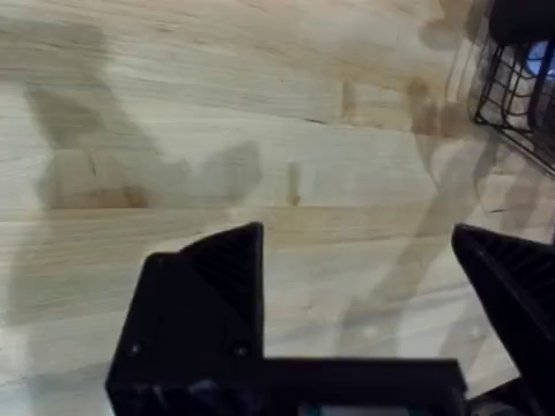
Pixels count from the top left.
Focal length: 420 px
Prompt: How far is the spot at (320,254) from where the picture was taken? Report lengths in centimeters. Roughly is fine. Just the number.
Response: 49

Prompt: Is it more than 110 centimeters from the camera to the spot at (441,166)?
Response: no

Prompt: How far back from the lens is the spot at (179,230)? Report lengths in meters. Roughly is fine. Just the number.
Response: 0.38

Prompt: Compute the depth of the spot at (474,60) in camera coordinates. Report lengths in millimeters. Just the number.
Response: 580

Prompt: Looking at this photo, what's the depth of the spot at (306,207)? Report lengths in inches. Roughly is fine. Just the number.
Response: 18

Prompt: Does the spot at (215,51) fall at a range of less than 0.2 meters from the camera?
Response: no

